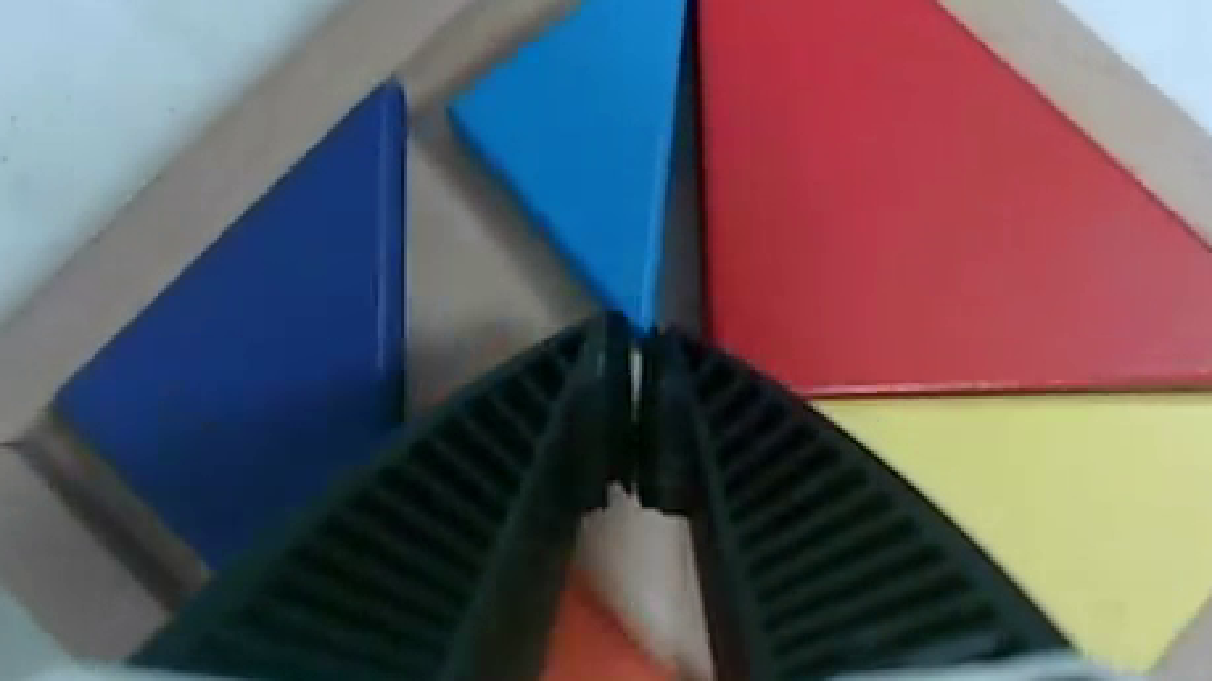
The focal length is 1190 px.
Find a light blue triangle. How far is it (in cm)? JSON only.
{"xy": [569, 117], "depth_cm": 13.2}
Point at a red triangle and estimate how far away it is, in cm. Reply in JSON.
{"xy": [920, 233], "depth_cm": 13.2}
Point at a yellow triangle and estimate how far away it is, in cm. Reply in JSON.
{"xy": [1120, 505], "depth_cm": 12.9}
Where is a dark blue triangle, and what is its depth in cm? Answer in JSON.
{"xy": [252, 386], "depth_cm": 12.7}
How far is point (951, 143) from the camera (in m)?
0.134
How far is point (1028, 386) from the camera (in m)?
0.130
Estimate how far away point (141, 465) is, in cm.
12.5
